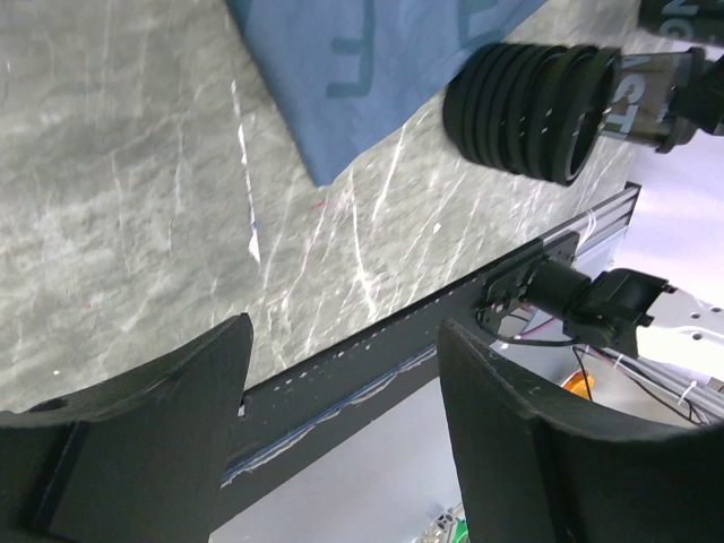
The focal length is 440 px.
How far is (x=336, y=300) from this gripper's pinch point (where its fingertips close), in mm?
204

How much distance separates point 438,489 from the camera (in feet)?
2.277

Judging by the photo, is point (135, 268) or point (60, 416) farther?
point (135, 268)

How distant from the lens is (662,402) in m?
0.747

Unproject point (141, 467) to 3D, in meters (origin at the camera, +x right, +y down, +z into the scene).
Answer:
(-0.038, 0.034, 0.077)

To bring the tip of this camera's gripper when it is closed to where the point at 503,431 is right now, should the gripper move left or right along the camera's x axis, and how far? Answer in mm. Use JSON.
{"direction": "right", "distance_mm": 32}

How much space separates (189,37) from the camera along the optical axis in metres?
0.207

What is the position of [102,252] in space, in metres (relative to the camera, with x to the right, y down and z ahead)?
(-0.131, -0.011, 0.224)

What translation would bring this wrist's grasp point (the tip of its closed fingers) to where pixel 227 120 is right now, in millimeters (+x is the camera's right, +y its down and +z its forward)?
(-65, -100, 87)

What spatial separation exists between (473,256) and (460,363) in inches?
14.10

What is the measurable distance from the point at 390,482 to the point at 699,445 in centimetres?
58.5

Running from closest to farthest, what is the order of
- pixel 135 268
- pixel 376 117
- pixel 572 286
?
1. pixel 135 268
2. pixel 376 117
3. pixel 572 286

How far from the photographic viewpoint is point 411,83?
29.6 centimetres

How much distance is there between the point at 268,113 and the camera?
24.9 centimetres

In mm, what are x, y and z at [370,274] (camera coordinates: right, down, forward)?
(8, 0, 366)

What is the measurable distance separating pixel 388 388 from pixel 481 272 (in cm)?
16.2

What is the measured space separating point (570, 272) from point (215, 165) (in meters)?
0.430

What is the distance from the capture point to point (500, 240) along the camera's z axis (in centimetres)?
48.2

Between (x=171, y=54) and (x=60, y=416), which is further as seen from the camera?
(x=171, y=54)

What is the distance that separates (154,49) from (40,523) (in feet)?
0.667

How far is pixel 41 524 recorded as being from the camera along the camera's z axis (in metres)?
0.058

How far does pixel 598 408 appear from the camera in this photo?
0.078m

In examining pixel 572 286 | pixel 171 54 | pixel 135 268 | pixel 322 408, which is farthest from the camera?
pixel 572 286

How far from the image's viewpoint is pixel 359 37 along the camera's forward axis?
0.253 m

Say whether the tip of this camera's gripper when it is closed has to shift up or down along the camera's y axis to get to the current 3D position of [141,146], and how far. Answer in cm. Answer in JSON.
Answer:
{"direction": "up", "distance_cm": 8.0}

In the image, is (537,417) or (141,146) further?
(141,146)

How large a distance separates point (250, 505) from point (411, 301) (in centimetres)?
23.2
